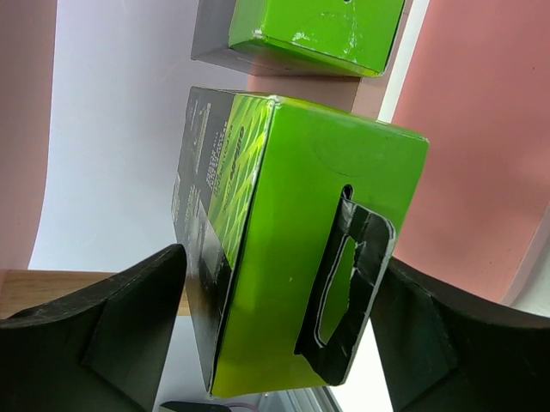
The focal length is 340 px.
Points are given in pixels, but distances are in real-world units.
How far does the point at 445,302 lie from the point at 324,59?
0.090 m

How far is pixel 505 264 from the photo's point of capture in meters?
0.240

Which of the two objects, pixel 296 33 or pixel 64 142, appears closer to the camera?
pixel 296 33

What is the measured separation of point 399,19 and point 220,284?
0.380 feet

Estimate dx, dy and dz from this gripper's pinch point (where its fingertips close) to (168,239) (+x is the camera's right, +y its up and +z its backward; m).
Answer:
(-0.142, -0.029, -0.317)

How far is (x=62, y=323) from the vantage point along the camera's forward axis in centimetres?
6.6

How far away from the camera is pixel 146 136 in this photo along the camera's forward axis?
0.406 m

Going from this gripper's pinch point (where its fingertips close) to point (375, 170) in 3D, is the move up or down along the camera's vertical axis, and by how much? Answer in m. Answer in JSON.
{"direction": "up", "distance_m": 0.029}

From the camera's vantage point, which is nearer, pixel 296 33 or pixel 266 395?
pixel 296 33

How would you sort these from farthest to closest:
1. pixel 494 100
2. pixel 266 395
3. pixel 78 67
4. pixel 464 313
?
pixel 266 395
pixel 78 67
pixel 494 100
pixel 464 313

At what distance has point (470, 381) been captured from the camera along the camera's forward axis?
0.065 meters

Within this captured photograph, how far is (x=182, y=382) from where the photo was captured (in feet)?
1.908

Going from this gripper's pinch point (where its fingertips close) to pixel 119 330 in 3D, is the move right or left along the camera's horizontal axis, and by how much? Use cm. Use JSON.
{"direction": "left", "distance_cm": 3.8}

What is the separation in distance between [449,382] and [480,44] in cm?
30.2

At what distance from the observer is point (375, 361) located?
1.259ft

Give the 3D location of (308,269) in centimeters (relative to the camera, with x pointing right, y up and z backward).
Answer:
(1.1, -2.0, -10.3)

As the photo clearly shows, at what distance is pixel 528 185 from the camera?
0.233 m

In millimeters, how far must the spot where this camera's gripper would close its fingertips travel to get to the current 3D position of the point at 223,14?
119

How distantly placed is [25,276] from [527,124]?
1.162 feet

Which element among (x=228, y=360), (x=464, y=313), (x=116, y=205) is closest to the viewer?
(x=464, y=313)

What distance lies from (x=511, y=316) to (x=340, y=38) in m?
0.099

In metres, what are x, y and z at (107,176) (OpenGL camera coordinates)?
(-0.201, 0.035, -0.409)

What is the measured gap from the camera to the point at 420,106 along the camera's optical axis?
333 millimetres

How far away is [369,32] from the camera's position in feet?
0.397

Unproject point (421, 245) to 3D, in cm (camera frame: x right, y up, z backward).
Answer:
(13.6, -3.7, -31.0)

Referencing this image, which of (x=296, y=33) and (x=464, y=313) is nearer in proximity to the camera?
(x=464, y=313)

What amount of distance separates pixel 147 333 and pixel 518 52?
30.8 centimetres
